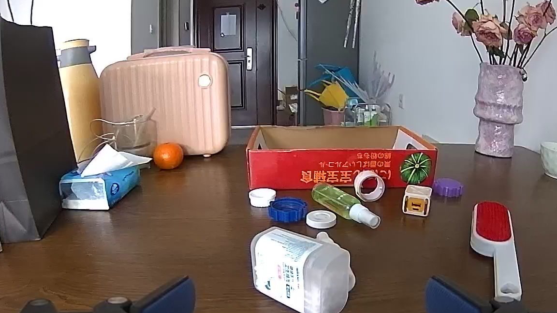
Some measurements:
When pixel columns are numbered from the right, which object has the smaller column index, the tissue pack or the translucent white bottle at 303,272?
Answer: The translucent white bottle
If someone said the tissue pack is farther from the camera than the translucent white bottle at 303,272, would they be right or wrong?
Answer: Right
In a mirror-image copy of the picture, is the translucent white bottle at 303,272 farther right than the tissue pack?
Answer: No
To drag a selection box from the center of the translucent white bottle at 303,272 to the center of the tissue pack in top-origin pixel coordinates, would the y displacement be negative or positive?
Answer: Negative
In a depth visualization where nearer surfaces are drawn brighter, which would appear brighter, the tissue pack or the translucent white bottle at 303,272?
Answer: The translucent white bottle
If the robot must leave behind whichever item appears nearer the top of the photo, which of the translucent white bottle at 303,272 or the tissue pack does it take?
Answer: The translucent white bottle
